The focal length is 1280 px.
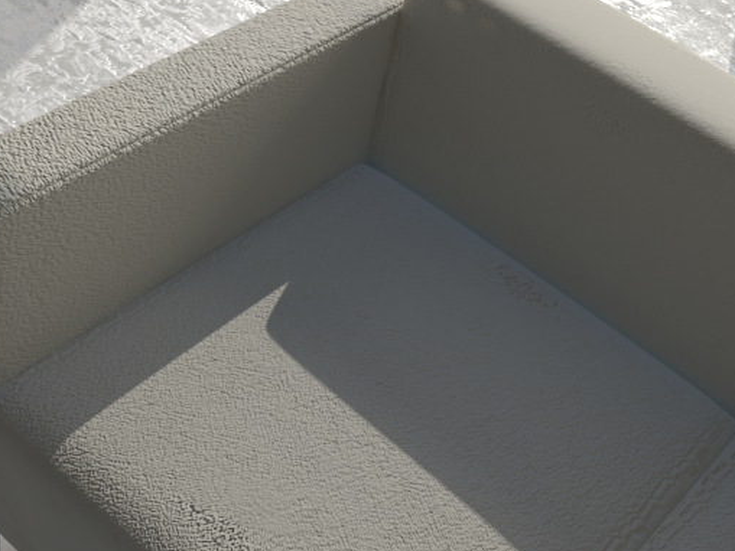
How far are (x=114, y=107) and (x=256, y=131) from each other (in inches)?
7.2

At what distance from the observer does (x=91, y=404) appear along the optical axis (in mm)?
1260

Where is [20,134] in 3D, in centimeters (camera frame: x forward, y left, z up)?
(120, 32, 13)

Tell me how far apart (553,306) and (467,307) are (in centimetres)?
11

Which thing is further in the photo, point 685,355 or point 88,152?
point 685,355

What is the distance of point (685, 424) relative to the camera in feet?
4.57

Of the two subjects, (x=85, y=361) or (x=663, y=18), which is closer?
(x=85, y=361)

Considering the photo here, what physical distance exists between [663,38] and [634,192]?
0.61 feet

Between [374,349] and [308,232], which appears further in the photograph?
[308,232]

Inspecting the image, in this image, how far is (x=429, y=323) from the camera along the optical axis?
1.42 meters

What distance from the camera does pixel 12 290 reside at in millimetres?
1199

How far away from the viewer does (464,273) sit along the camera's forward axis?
4.88ft

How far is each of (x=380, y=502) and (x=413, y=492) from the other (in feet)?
0.12

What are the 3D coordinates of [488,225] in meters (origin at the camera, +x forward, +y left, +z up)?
(1.54, -0.15, 0.06)

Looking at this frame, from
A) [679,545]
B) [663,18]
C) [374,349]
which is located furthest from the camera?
[663,18]

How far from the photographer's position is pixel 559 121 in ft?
4.56

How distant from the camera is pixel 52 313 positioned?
127 centimetres

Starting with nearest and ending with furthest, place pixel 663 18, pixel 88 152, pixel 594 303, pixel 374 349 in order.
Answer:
pixel 88 152 → pixel 374 349 → pixel 594 303 → pixel 663 18

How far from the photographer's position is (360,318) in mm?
1402

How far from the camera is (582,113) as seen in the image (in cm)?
137

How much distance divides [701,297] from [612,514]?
261 millimetres

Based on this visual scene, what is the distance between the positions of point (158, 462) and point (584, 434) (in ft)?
1.46

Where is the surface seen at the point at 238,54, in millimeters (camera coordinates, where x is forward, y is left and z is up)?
(1350, 136, 235)
